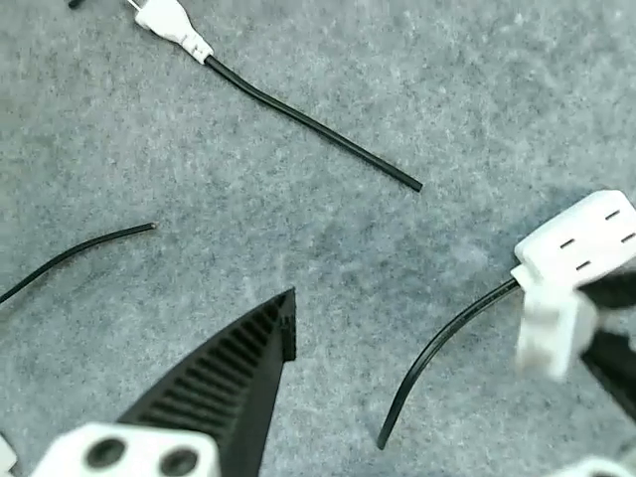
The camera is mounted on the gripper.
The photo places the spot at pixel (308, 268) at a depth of 239 mm.
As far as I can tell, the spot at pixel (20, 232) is 267 mm from the camera.
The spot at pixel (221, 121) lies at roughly 237 mm from the camera.
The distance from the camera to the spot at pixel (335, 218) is 232 mm.
